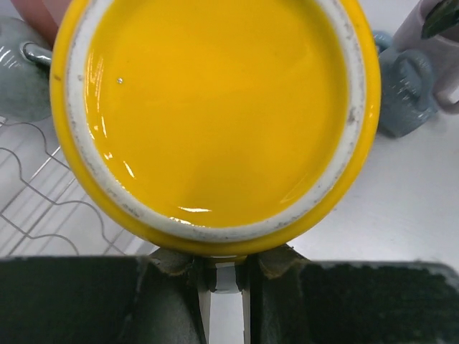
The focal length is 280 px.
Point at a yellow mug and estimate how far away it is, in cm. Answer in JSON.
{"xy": [216, 122], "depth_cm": 7.1}
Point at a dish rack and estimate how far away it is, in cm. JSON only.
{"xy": [50, 218], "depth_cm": 28.6}
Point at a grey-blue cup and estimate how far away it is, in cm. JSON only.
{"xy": [409, 104], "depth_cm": 30.0}
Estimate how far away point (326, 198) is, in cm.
7.0
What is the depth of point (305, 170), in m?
0.070
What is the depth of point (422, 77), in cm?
28.2
